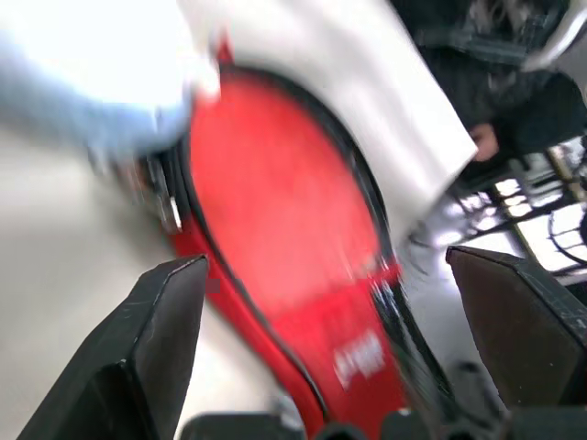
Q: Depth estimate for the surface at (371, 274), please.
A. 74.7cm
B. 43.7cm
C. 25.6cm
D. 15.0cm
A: C
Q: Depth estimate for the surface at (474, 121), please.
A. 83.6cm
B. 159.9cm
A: A
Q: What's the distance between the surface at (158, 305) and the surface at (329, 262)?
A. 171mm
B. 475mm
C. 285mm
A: A
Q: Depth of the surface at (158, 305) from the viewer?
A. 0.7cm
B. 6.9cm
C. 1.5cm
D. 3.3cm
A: B
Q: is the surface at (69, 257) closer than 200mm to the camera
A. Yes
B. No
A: A
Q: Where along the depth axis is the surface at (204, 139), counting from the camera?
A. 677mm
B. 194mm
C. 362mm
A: B
